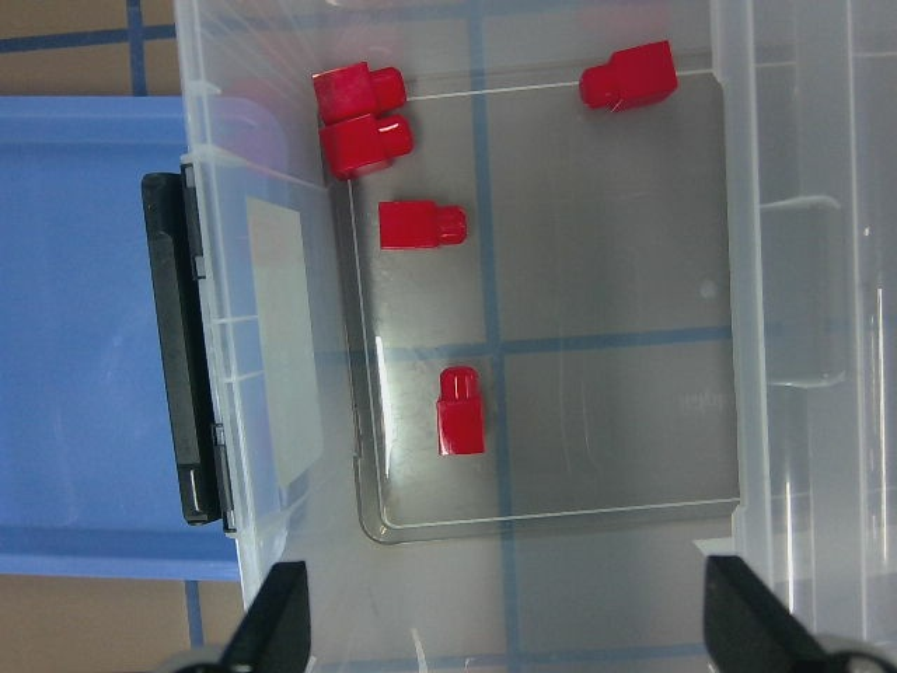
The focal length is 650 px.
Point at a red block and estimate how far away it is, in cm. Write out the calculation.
Location: (637, 77)
Endpoints: (580, 89), (673, 68)
Apparent size = √((673 − 580)² + (89 − 68)²) = 95 px
Physical size ≈ 6.1 cm
Distance = focal length × physical size / apparent size = 650 × 6.1 / 95 = 41.7 cm
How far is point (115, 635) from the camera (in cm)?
49.2
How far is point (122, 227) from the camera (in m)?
0.463
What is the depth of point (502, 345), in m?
0.467
